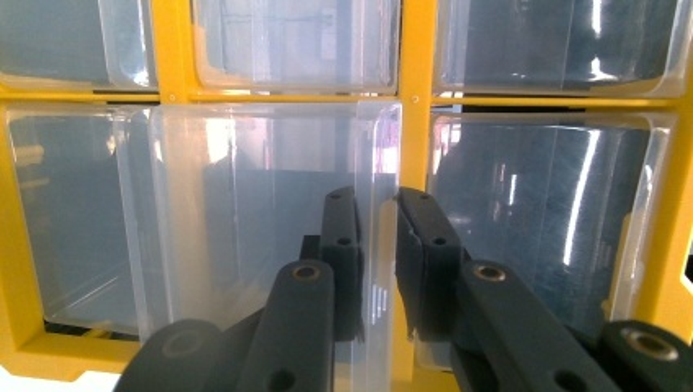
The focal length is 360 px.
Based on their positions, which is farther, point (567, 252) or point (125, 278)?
point (125, 278)

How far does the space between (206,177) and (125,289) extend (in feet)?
0.293

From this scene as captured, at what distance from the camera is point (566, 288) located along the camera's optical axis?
14.1cm

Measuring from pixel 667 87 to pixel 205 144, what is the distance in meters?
0.164

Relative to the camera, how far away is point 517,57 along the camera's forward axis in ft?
0.419

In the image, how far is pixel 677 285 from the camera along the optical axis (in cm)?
12.7

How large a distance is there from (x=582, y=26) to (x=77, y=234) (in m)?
0.237

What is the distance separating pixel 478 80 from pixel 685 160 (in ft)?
0.241

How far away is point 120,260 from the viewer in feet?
0.582

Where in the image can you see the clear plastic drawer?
[270,221]

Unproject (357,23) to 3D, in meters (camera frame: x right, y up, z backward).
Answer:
(0.004, 0.063, -0.130)

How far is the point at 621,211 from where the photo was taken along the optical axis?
134mm

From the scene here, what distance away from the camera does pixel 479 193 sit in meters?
0.144

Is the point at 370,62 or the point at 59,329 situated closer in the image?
the point at 370,62

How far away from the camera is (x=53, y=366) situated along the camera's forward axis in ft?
0.569

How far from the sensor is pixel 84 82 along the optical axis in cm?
15.2

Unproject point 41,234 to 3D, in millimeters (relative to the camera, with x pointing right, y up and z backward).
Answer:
(-152, -20, -176)

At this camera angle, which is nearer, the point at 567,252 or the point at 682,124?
the point at 682,124
